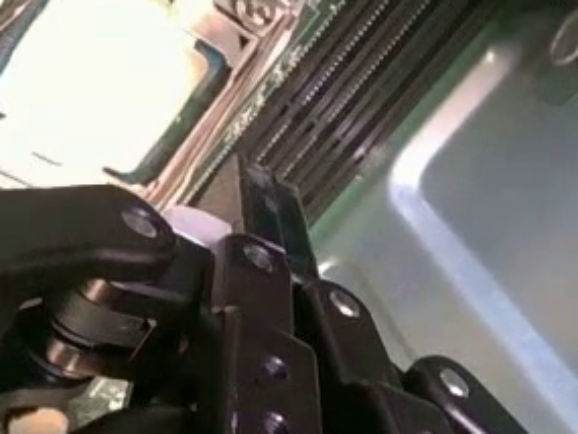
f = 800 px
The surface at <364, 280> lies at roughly 23 cm from the camera.
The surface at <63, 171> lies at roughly 20 cm from the camera.
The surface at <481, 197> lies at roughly 22 cm from the camera.
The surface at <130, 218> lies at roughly 11 cm from the camera.
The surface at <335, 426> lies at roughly 10 cm from the camera.
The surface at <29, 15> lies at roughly 18 cm from the camera.
